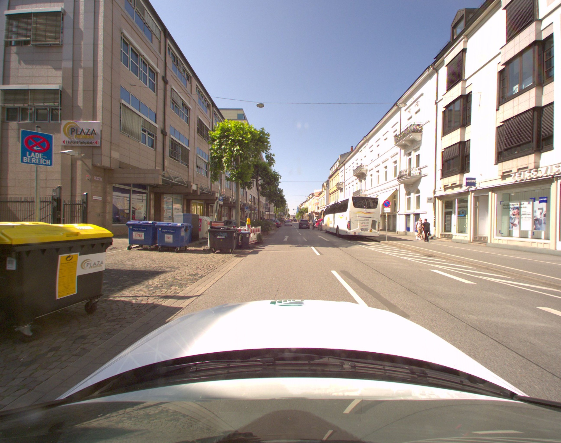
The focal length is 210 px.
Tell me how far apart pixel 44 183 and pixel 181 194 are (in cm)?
784

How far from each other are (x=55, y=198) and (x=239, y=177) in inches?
357

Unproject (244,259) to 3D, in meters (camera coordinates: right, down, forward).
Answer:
(-1.57, 1.52, 8.24)

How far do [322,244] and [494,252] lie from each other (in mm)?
8443

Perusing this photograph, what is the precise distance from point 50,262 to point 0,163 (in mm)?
16745

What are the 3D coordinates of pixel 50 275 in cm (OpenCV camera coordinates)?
(-317, 74, 284)

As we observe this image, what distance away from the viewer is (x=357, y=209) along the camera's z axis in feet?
53.0

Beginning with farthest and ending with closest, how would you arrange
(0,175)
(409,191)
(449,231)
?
(409,191)
(449,231)
(0,175)

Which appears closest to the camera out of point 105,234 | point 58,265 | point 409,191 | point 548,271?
point 58,265

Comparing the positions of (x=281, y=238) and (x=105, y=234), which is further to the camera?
(x=281, y=238)

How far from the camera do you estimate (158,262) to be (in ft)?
24.0

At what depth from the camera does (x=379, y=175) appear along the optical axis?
28968 millimetres

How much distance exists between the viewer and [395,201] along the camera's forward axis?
25458 millimetres

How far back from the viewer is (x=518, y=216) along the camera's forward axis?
12.3m

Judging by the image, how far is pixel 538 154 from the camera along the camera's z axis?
1040cm

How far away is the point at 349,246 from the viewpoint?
1190cm

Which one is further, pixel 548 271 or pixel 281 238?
pixel 281 238

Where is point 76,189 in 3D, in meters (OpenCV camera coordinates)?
(-12.03, -1.76, 12.12)

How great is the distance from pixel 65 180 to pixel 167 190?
18.8 ft

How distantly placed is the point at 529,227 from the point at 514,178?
9.05 ft

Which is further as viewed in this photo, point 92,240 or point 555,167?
point 555,167

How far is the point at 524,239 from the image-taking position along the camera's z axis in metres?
11.0

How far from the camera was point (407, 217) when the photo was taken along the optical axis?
22.3 m
